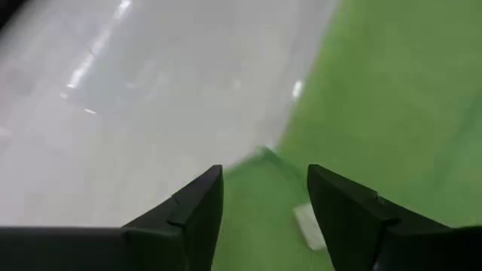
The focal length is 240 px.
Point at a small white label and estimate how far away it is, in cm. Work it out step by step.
Position in the image: (310, 225)
Endpoints: (301, 205), (317, 250)
Span in the image = sqrt((317 - 301)^2 + (250 - 205)^2) = 48 px
True span ≈ 2.5 cm
Distance = focal length * true span / span in the image = 240 * 2.5 / 48 = 12.5 cm
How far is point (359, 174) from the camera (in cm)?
14.5
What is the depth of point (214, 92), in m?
0.179
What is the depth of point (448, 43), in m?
0.167
